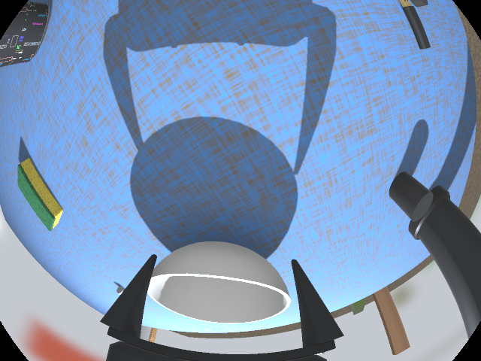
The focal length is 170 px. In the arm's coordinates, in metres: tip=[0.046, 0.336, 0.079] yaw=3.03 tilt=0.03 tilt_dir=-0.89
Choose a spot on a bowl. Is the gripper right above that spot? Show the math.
Bowl: at (219, 292)
Spot straight below the gripper: (223, 251)
Gap right in the image: about -0.011 m
Gap up in the image: about -0.107 m
Image right, in the arm's axes = (cos(yaw), sin(yaw)) = (cos(3.03), sin(3.03)) = (-0.994, 0.111)
Image up, in the arm's axes = (-sin(yaw), cos(yaw)) = (-0.111, -0.994)
Move = gap right * image right + gap up * image up = -0.011 * (-0.994, 0.111) + (-0.107) * (-0.111, -0.994) = (0.023, 0.105) m
Goal = tip + move = (0.046, 0.336) + (0.023, 0.105) = (0.069, 0.441) m
Distance to move = sqrt(0.023^2 + 0.105^2) = 0.107 m
Lined up (within 0.02 m)? 0.107 >= 0.02, so no
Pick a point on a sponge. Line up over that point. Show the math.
Sponge: at (49, 198)
Spot straight below the gripper: (223, 251)
Gap right in the image: about -0.260 m
Gap up in the image: about 0.010 m
Image right, in the arm's axes = (cos(yaw), sin(yaw)) = (cos(3.03), sin(3.03)) = (-0.994, 0.111)
Image up, in the arm's axes = (-sin(yaw), cos(yaw)) = (-0.111, -0.994)
Move = gap right * image right + gap up * image up = -0.260 * (-0.994, 0.111) + 0.010 * (-0.111, -0.994) = (0.257, -0.039) m
Goal = tip + move = (0.046, 0.336) + (0.257, -0.039) = (0.303, 0.297) m
Distance to move = sqrt(0.257^2 + (-0.039)^2) = 0.260 m
Lined up before the move (within 0.02 m)? 0.260 >= 0.02, so no
